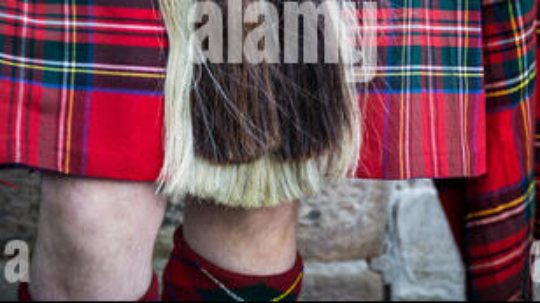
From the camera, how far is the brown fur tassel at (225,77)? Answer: 66.4 centimetres
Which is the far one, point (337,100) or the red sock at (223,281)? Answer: The red sock at (223,281)
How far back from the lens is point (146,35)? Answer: 67.6 centimetres
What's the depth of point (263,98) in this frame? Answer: 66.5 centimetres
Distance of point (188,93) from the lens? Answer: 66.7 centimetres
